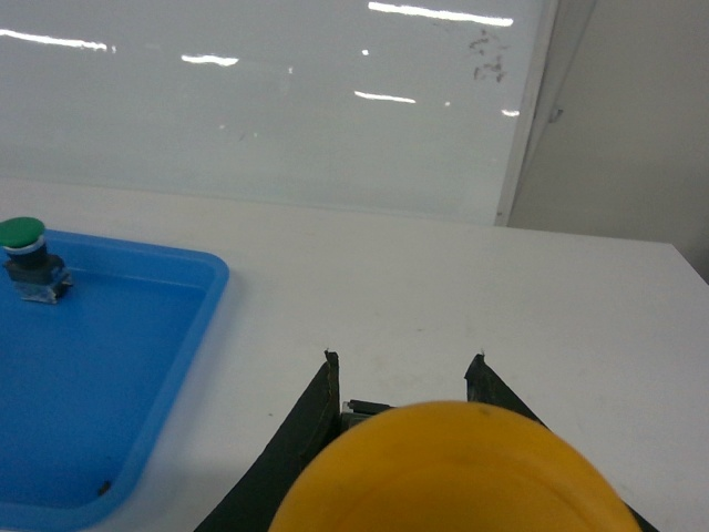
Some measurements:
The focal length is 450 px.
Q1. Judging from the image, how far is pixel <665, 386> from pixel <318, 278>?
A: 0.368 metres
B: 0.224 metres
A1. A

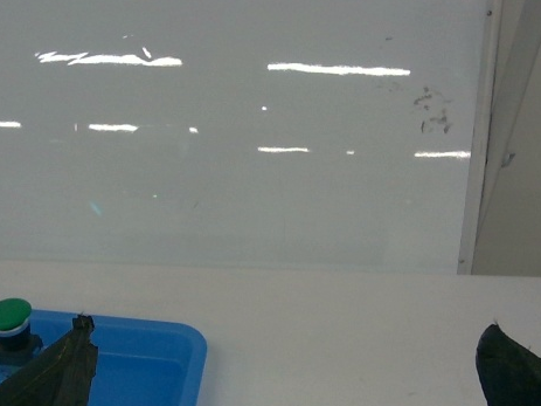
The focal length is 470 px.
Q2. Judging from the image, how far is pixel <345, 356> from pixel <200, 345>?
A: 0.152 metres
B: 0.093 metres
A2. A

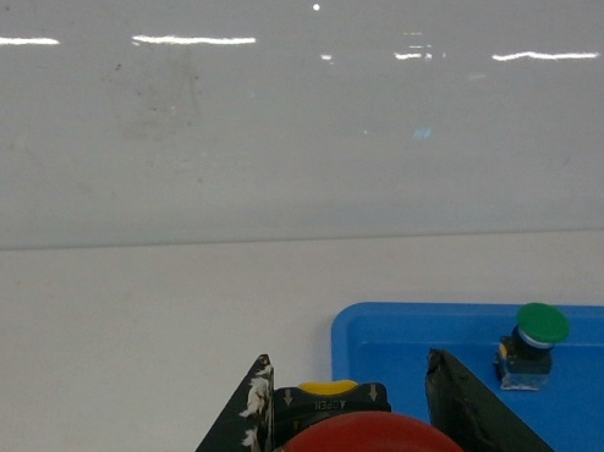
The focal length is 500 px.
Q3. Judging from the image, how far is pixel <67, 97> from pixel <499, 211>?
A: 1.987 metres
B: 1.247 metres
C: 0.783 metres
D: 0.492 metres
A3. D

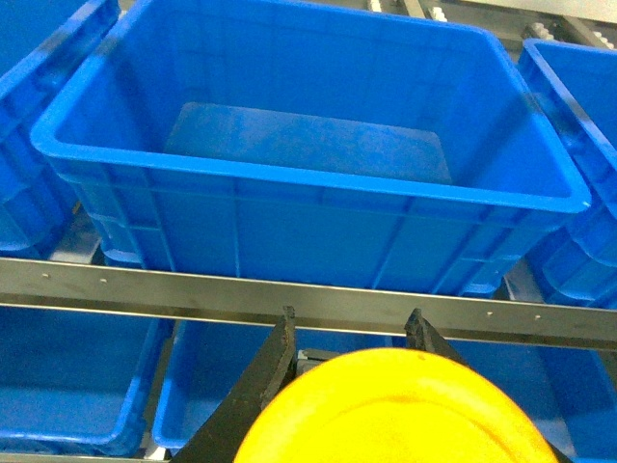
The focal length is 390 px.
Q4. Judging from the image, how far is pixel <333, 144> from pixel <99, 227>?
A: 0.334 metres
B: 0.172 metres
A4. A

